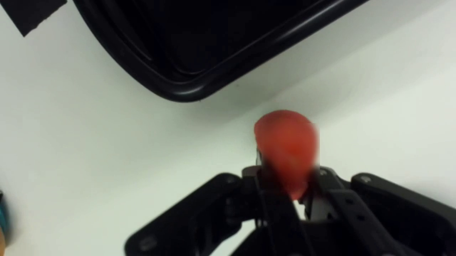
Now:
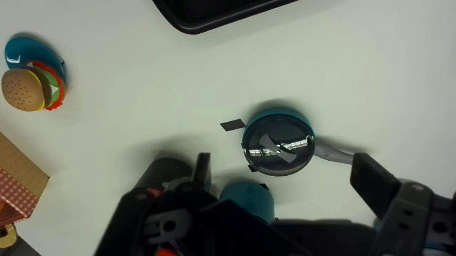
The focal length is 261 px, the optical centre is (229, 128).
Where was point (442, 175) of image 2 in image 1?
out of view
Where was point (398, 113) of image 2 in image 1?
out of view
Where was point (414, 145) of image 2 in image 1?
out of view
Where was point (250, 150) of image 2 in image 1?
out of view
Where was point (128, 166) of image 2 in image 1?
out of view
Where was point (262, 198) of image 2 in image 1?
out of view
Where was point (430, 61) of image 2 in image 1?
out of view
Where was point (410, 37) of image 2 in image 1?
out of view
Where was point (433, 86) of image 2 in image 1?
out of view
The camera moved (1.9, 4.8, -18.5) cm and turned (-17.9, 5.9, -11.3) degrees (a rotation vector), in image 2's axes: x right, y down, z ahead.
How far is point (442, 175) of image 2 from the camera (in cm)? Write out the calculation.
Match in image 1: out of view, so can't triangulate
Depth ≈ 44.6 cm
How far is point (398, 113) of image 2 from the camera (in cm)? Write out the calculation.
Match in image 1: out of view, so can't triangulate
Depth ≈ 39.4 cm
